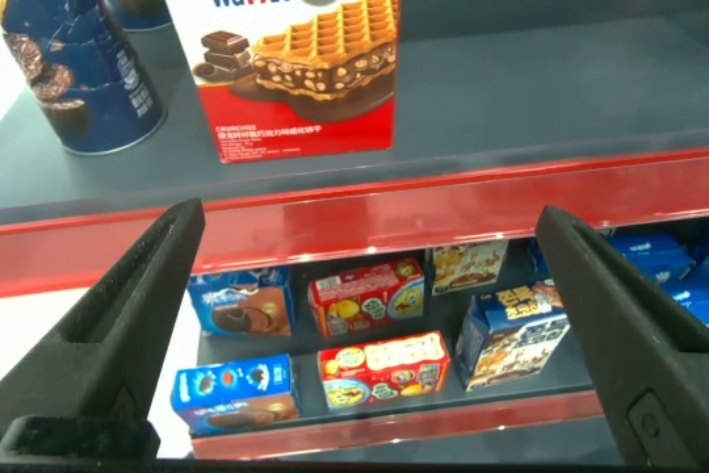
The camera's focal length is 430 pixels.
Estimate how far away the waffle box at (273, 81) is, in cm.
20.2
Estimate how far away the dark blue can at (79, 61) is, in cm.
22.3
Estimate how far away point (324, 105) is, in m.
0.21
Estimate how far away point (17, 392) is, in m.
0.07
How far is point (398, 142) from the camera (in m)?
0.23
